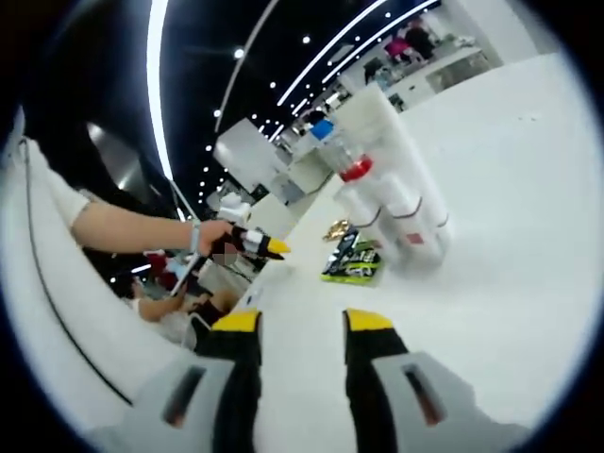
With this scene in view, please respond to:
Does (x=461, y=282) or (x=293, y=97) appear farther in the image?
(x=293, y=97)

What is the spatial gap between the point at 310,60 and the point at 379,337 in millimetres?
5379

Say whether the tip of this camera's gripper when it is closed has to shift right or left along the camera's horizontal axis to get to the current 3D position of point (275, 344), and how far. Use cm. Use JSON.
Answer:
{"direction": "left", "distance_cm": 5.7}

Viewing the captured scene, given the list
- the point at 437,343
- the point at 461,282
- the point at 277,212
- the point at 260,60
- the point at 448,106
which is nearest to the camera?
the point at 437,343

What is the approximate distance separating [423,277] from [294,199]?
3.982 meters

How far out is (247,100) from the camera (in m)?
3.744

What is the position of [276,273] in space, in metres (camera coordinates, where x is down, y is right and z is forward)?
(0.125, -0.068, 0.491)

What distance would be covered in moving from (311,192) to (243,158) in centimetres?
169.6

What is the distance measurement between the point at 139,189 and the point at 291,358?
34.51 inches

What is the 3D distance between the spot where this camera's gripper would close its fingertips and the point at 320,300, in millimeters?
174

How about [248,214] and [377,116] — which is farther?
[248,214]

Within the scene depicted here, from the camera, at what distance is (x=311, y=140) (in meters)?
3.060

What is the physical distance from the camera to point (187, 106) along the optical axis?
8.036 ft

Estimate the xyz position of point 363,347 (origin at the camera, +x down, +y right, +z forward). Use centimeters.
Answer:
(5.2, 2.6, 6.9)

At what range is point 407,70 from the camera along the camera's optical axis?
2.450m

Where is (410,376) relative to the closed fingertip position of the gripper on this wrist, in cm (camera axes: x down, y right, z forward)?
(-0.2, 2.6, -8.2)

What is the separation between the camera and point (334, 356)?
187 millimetres

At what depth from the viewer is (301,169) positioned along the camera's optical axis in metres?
3.611

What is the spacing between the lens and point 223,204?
432 mm

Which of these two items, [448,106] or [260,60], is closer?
[448,106]

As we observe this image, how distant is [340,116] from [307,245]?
352mm

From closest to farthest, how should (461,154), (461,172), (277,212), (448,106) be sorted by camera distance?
(461,172) < (461,154) < (448,106) < (277,212)

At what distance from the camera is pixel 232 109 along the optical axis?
3629 millimetres

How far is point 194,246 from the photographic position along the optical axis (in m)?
0.358

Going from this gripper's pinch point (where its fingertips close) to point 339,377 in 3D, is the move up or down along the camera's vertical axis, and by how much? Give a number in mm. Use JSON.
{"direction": "down", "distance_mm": 106}

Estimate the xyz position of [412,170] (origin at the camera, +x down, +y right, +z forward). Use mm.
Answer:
(-47, 96, 151)

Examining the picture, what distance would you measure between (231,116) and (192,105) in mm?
1418
